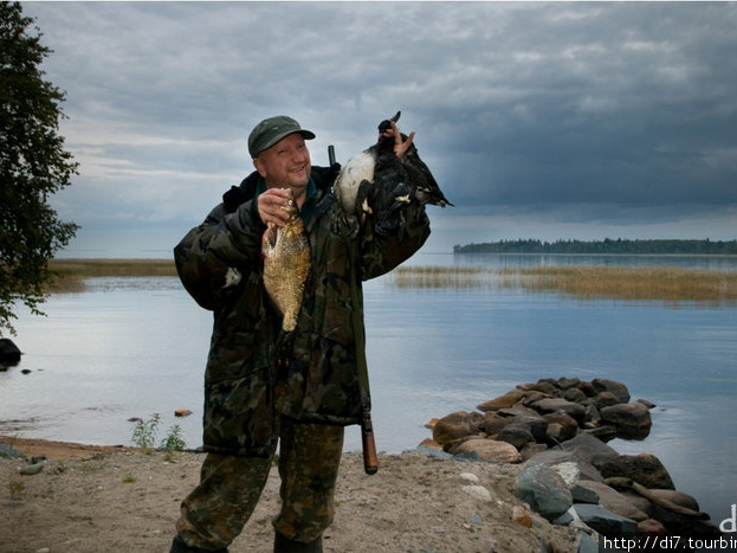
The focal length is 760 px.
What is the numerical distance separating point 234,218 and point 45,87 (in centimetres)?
1789

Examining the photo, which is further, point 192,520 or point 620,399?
point 620,399

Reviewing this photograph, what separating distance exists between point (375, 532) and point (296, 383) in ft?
10.8

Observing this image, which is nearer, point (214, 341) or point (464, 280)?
point (214, 341)

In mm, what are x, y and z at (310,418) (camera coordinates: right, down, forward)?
(-293, 716, 3852)

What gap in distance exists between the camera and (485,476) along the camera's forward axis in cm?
819

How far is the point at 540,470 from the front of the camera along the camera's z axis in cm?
829

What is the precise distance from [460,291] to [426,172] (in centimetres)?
6119

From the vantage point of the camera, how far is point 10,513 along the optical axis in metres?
6.91

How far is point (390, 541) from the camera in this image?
652cm

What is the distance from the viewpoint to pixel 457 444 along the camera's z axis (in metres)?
13.6

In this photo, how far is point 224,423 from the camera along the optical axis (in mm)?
3893

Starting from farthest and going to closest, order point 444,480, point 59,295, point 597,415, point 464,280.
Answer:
point 464,280 > point 59,295 > point 597,415 > point 444,480

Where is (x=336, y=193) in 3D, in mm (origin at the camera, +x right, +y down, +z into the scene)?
(-165, -427, 3940)

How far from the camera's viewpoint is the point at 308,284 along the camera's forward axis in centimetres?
393

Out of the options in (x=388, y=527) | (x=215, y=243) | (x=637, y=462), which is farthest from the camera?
(x=637, y=462)

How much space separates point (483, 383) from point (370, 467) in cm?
2095

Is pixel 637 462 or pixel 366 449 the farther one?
pixel 637 462

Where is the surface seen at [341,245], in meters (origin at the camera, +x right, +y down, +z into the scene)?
(-0.14, -0.16, 3.99)

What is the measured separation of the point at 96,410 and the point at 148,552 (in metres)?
14.4

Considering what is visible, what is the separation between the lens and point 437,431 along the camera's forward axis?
15.4m

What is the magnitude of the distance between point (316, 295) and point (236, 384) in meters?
0.62

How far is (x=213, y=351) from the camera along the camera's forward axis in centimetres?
402
